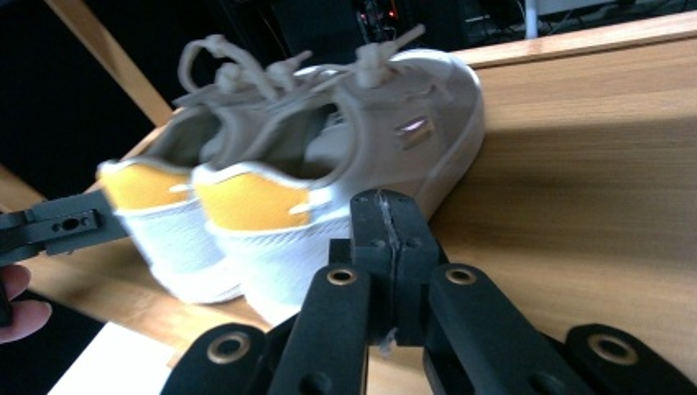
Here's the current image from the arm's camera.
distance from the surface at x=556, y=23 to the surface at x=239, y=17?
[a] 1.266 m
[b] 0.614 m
[a]
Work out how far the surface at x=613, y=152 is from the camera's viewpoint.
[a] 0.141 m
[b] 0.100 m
[a]
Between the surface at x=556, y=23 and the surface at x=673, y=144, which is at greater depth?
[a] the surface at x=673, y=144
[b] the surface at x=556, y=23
[b]
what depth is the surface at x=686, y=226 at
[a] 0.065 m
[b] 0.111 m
[b]
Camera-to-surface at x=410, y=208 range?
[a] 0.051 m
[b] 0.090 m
[b]
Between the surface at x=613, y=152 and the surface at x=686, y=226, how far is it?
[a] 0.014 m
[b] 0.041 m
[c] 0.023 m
[b]
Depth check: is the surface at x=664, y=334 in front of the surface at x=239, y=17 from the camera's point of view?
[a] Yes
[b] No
[a]
